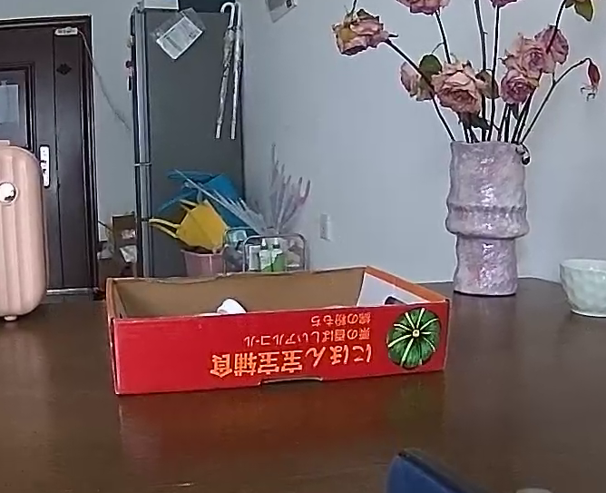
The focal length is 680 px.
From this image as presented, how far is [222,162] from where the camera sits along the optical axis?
3.538 meters

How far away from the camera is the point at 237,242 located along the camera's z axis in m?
2.732

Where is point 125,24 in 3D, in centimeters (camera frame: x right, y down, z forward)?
(-130.5, -172.5, 489.0)

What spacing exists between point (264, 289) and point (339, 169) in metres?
1.488

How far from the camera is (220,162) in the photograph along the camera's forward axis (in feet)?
11.597

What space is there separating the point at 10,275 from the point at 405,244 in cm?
120.3

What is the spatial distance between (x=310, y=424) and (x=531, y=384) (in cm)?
23.8

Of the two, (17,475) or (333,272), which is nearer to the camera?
(17,475)

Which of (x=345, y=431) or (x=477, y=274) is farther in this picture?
(x=477, y=274)

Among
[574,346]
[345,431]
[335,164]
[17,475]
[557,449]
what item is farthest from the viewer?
[335,164]

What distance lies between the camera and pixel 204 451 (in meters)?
0.463

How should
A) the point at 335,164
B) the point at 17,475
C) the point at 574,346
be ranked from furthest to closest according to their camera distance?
the point at 335,164, the point at 574,346, the point at 17,475

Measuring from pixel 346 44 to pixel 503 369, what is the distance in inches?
18.50

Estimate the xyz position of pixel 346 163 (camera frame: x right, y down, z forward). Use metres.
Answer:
(0.145, -0.271, 2.227)

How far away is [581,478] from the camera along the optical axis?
41.8 centimetres

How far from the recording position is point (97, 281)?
192.07 inches

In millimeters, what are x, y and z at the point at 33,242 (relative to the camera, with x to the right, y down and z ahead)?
(-352, -7, 841)

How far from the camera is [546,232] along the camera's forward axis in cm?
122.7

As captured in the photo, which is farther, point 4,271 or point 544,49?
point 544,49

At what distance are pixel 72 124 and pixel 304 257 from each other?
119.18 inches

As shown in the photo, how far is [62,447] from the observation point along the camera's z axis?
1.496ft

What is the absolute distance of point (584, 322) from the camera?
864 mm

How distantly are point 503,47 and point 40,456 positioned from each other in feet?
3.925
